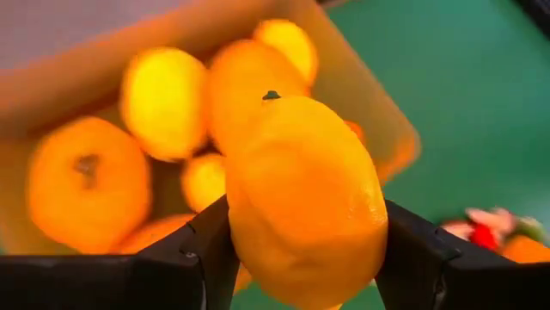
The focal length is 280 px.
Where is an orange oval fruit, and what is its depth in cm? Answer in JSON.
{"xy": [253, 70], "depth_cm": 18.8}
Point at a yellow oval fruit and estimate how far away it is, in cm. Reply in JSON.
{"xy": [203, 173], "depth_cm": 19.4}
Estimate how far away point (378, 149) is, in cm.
22.4
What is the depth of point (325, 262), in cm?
7.5
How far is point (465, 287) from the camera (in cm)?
5.6
